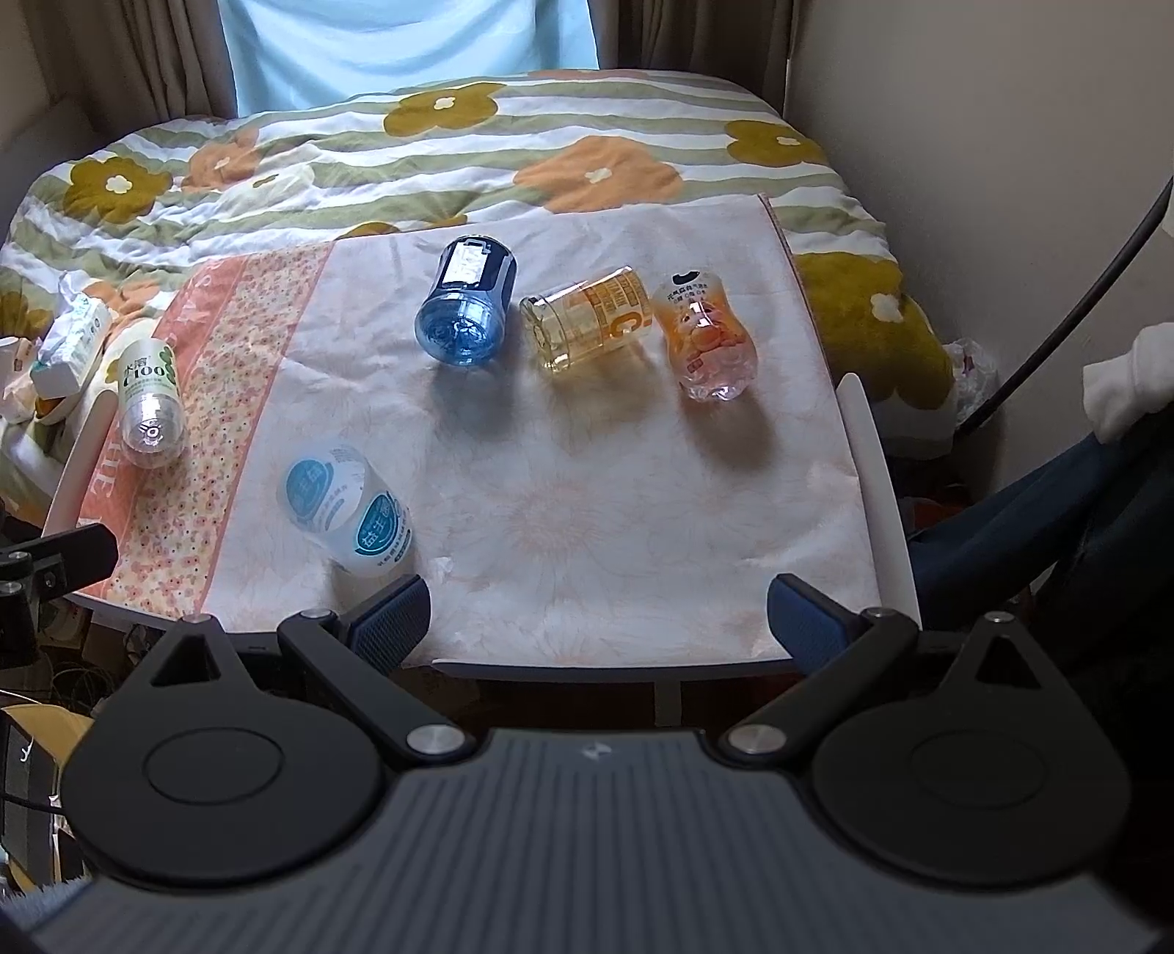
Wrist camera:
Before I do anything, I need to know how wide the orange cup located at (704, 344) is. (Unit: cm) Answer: about 5.2 cm
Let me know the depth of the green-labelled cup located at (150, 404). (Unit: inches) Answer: about 12.6 in
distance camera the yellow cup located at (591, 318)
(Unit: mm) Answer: about 357 mm
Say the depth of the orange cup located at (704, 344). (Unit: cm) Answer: about 34.0 cm
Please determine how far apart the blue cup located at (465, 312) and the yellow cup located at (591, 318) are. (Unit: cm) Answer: about 8.6 cm
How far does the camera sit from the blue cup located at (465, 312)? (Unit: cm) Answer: about 36.0 cm
